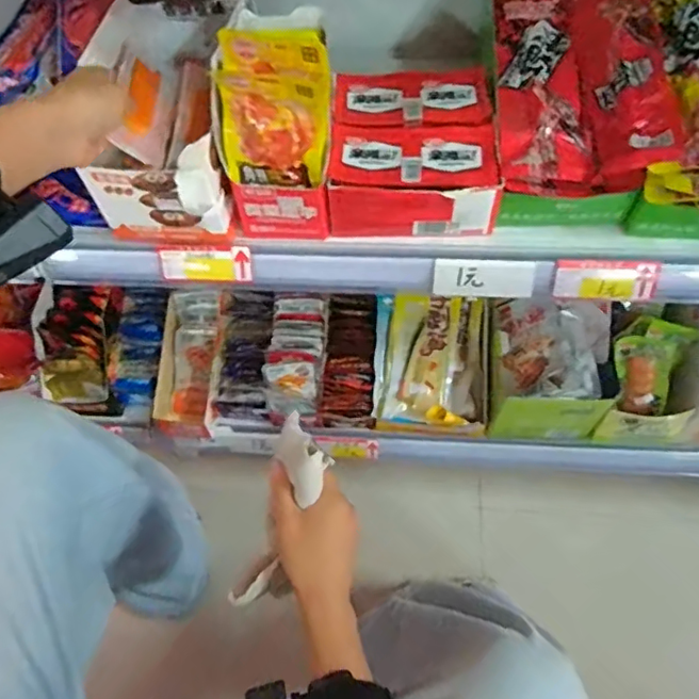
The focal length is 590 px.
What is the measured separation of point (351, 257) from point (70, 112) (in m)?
0.26

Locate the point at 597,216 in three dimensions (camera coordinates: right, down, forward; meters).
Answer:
(0.222, -0.119, 0.531)

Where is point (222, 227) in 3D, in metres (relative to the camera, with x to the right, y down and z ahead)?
(-0.113, -0.108, 0.525)

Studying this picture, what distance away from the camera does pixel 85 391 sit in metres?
0.83

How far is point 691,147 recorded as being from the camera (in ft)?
1.50

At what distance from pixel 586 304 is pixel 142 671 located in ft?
2.83

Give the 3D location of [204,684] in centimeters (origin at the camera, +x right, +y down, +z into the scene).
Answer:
(-22.7, 52.4, 92.9)

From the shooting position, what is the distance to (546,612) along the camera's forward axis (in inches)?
48.86

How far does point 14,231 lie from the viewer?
366mm

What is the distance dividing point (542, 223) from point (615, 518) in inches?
35.45

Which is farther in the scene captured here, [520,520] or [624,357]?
[520,520]

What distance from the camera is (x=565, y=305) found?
0.74m

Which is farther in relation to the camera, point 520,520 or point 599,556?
point 520,520

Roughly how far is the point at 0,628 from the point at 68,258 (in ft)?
1.05

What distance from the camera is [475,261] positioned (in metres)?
0.54

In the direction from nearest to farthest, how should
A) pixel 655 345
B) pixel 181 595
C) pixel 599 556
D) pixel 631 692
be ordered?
pixel 655 345
pixel 181 595
pixel 631 692
pixel 599 556

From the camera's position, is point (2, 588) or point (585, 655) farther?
point (585, 655)

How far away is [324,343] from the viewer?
79.4cm

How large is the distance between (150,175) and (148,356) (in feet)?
1.32

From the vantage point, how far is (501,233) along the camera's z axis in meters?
0.54

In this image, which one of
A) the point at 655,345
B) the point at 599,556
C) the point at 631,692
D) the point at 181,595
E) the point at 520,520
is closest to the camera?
the point at 655,345

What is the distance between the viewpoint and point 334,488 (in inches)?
19.72

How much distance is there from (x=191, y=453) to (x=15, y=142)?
68.7cm
